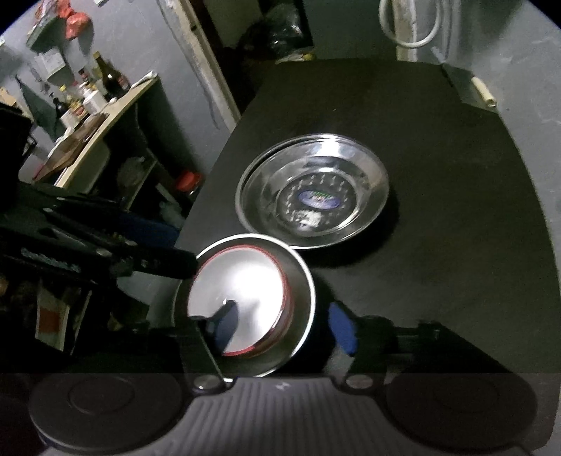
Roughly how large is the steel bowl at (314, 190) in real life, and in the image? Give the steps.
Physical span ≈ 16.8 cm
Opposite edges: (235, 203), (388, 179)
Span in pixels = √((388 - 235)² + (203 - 179)²) = 155 px
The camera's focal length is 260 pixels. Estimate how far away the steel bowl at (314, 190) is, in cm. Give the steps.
Distance from the camera = focal length · physical span / span in pixels = 260 · 16.8 / 155 = 28.2 cm
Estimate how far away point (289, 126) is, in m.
0.395
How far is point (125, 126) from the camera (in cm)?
94.3
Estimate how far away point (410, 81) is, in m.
0.401
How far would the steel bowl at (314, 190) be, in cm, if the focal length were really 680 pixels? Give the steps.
Distance from the camera = focal length · physical span / span in pixels = 680 · 16.8 / 155 = 73.7 cm
